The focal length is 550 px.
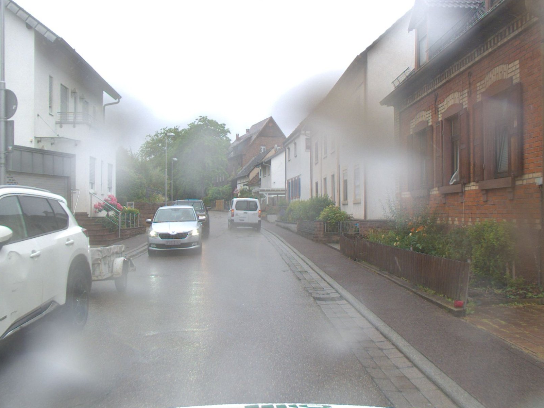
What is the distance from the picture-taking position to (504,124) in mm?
10814

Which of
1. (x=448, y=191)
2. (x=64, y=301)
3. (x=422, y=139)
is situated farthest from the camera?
(x=422, y=139)

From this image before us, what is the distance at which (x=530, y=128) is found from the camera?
9361 millimetres

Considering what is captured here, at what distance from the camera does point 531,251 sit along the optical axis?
9264mm

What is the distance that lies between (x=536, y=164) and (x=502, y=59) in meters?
2.31

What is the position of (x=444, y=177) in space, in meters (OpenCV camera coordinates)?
(4.13, -0.60, 13.21)

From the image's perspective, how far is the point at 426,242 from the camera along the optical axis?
11.6m

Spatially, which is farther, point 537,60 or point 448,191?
point 448,191

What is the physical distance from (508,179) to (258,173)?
65502mm

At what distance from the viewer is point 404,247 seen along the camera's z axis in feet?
39.0

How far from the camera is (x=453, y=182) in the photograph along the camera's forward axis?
13117 mm

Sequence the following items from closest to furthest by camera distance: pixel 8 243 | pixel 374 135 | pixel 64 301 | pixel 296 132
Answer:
1. pixel 8 243
2. pixel 64 301
3. pixel 374 135
4. pixel 296 132

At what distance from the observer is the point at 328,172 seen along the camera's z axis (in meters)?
31.0

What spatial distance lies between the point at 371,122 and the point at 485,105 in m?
10.2

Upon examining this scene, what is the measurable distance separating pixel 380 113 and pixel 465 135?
931 cm

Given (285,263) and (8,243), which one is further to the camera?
(285,263)

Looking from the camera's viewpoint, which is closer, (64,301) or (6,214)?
(6,214)

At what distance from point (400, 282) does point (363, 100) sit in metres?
13.0

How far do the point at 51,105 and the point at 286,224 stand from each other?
14749mm

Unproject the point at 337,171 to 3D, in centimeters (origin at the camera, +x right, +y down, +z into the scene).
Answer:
(333, -155, 2787)

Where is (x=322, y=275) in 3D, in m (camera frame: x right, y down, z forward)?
(1.10, 1.48, 11.96)

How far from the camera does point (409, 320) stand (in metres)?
7.12

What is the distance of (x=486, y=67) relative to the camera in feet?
36.2
